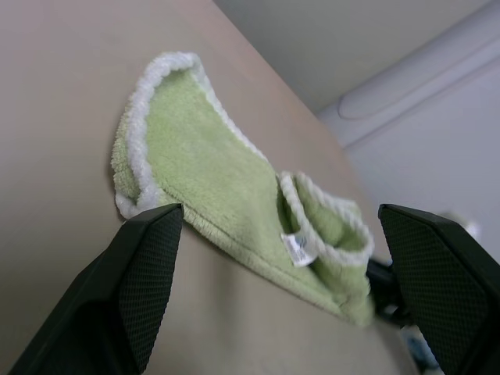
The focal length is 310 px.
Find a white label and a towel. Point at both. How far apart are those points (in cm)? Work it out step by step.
White label: pixel (301, 254), depth ≈ 24.3 cm
Towel: pixel (181, 151), depth ≈ 18.7 cm
Difference in the image plane ≈ 11.0 cm
Depth difference = 24.3 - 18.7 = 5.6 cm
Straight-line distance = sqrt(difference in the image plane^2 + depth difference^2) = sqrt(11.0^2 + 5.6^2) = 12.3 cm
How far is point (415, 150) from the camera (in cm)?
86.3
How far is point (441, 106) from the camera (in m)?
0.85
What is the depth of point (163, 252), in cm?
8.5
